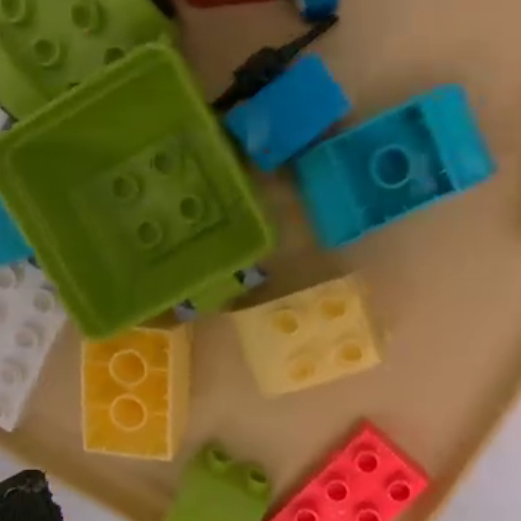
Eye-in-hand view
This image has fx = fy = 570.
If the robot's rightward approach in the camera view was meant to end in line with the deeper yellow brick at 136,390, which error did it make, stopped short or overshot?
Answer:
Overshot
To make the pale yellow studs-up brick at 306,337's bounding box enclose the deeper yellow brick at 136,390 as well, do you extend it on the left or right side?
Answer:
Left
